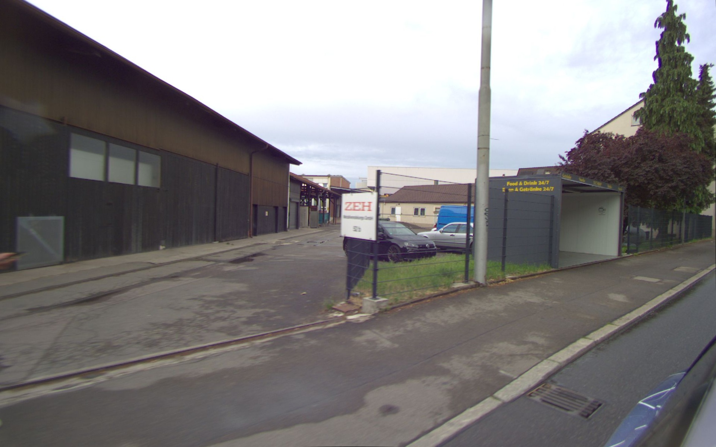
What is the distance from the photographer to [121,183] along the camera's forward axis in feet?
40.9

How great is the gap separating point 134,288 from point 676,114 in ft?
121

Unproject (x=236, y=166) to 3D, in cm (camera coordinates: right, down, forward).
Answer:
(-683, -298, 2161)

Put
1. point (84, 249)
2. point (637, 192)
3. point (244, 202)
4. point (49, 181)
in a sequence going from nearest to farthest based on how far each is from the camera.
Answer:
1. point (49, 181)
2. point (84, 249)
3. point (637, 192)
4. point (244, 202)

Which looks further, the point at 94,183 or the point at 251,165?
the point at 251,165

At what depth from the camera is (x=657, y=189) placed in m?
17.2

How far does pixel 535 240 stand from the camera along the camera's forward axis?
400 inches

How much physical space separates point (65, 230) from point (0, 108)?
332 cm

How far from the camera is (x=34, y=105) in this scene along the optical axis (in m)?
9.42

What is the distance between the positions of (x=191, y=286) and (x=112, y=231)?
20.0 feet

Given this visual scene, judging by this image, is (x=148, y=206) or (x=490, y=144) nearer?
(x=490, y=144)

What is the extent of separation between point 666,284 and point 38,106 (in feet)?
51.7

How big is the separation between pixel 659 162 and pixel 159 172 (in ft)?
71.4

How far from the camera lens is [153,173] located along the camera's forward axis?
14.8 metres

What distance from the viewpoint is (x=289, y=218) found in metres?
33.3

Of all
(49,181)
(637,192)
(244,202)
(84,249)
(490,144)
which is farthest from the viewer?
(244,202)

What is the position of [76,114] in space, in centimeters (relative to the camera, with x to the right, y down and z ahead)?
(-794, -288, 1062)

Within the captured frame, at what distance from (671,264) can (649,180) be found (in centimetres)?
730

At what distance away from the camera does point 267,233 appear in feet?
91.8

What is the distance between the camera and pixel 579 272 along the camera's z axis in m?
9.43

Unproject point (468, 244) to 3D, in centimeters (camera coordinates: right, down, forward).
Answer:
(223, 48, 715)

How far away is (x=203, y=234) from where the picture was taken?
59.1 ft

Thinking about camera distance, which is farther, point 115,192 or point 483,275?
point 115,192
